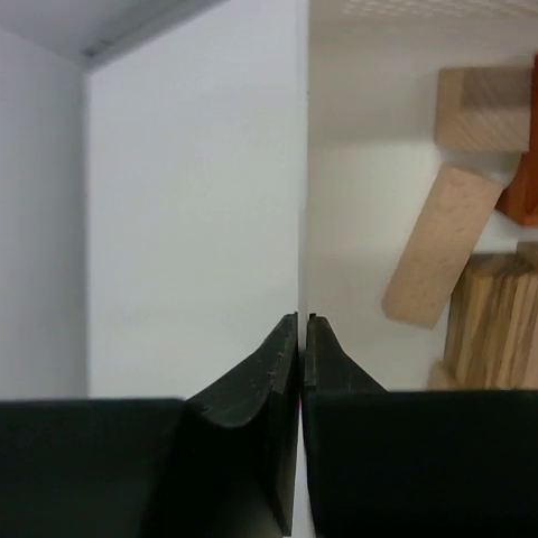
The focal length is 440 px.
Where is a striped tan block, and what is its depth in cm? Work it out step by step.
Pixel: (483, 101)
Edges: (438, 108), (531, 109)
Size in pixels = sqrt((531 - 438)^2 + (109 - 108)^2) = 93 px
Actual size: about 4.4 cm
Depth = focal length * actual size / size in pixels = 440 * 4.4 / 93 = 20.8 cm
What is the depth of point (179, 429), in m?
0.04
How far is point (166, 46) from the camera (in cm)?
47.8
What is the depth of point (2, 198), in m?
0.53
